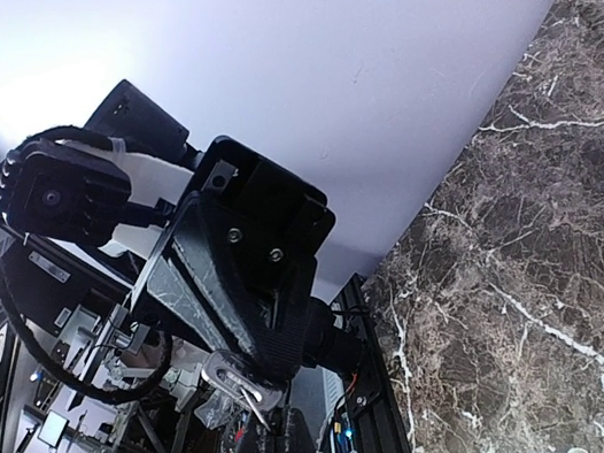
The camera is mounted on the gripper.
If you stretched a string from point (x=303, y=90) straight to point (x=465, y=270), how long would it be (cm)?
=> about 38.5cm
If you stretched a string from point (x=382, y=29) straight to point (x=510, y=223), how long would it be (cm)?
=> about 38.5cm
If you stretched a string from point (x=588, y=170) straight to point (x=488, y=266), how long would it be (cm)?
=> about 16.3cm
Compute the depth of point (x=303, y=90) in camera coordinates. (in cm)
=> about 63.3cm
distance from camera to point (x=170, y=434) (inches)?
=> about 133.4in
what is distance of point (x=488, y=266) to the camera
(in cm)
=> about 43.5cm
